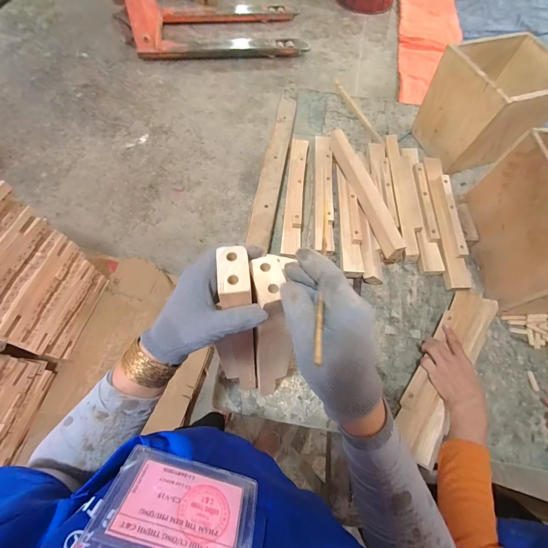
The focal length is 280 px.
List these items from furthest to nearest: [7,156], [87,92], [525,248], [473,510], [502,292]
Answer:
[87,92] > [7,156] > [502,292] > [525,248] > [473,510]

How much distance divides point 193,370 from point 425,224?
40.10 inches

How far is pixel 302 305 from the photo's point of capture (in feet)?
0.71

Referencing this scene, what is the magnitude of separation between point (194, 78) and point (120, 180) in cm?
114.0

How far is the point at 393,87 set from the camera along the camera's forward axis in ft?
7.68

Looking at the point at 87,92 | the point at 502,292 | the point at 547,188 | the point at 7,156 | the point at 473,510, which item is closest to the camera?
the point at 473,510

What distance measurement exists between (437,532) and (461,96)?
2.876 ft

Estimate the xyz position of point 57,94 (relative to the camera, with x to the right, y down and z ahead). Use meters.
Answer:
(-1.634, -1.349, 2.098)

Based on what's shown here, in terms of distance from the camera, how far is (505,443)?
54.8 cm

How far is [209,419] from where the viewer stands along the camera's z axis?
113.0 centimetres

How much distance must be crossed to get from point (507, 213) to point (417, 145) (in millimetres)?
377

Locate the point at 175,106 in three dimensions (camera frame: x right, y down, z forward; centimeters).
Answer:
(-74.0, -125.5, 210.6)

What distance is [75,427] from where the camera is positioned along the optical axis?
0.29 meters

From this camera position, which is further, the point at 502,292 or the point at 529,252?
the point at 502,292

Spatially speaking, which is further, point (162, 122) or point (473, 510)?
point (162, 122)

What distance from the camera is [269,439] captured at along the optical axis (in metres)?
1.23

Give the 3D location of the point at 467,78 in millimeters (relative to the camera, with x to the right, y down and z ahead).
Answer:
(464, -467, 682)

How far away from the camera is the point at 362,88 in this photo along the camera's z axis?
237.2 centimetres

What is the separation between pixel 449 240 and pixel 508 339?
0.25 m

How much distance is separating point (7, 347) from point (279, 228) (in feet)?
3.54

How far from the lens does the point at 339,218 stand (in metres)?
0.72

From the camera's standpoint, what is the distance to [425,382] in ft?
1.74

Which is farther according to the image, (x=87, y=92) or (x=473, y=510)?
(x=87, y=92)
